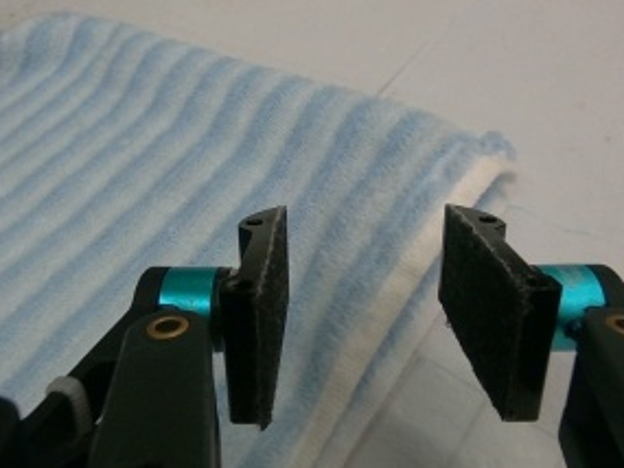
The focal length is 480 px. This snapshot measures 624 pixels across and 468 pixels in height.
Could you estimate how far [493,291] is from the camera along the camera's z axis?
0.077 meters

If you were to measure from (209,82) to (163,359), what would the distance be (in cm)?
17.1

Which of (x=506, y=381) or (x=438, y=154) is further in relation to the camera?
(x=438, y=154)

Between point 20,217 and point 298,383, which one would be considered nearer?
point 298,383

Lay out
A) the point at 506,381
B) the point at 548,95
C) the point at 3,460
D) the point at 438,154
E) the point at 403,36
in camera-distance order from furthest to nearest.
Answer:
1. the point at 403,36
2. the point at 548,95
3. the point at 438,154
4. the point at 506,381
5. the point at 3,460

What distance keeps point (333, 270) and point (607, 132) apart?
0.352 ft

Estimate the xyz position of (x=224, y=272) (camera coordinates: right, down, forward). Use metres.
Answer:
(-0.015, 0.007, 0.083)

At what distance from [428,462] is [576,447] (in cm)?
5.1

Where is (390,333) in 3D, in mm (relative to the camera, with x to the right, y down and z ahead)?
(22, 28, 132)

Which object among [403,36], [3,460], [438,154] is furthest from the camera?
[403,36]

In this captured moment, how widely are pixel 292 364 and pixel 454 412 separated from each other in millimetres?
44

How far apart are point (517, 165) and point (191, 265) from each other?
11.5 centimetres

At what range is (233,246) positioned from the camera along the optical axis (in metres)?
0.161

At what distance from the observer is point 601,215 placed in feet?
0.469

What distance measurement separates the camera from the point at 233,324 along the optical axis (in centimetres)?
7.5

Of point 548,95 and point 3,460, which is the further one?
point 548,95

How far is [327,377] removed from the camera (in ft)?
0.420

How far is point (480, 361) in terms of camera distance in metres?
0.082

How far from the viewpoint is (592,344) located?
0.063 metres

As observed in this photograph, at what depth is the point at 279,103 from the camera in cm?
18.9

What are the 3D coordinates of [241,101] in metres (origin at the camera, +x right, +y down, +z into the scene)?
(-0.029, -0.055, 0.198)

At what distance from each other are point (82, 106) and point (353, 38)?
0.443ft

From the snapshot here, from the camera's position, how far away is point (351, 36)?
22.6cm
